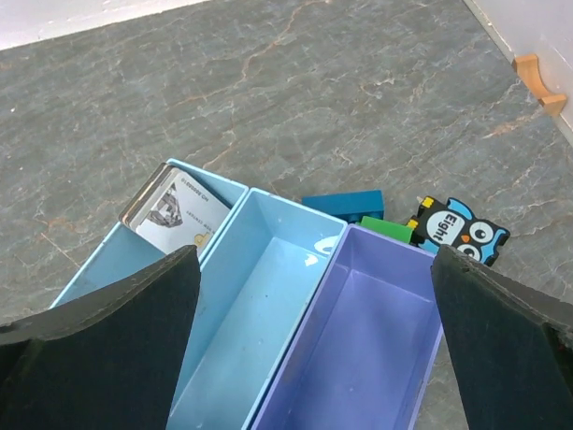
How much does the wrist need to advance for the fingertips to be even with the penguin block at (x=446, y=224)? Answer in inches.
4.2 inches
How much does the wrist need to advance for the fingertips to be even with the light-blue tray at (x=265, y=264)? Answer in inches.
3.5 inches
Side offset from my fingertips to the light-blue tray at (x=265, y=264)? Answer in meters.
left 0.042 meters
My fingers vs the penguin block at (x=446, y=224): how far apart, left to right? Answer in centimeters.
right 10.0 centimeters
